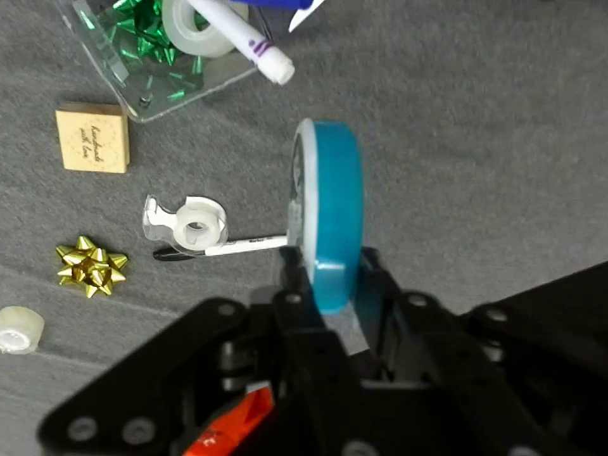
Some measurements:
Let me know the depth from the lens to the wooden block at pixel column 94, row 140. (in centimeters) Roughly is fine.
37 cm
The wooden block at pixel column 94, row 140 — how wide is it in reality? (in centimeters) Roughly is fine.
5 cm
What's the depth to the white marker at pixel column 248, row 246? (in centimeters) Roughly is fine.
46 cm
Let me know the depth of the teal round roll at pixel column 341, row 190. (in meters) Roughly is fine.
0.16 m
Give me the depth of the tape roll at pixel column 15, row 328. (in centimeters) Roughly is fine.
51 cm
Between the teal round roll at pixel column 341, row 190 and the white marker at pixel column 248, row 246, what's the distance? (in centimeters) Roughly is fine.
31 cm
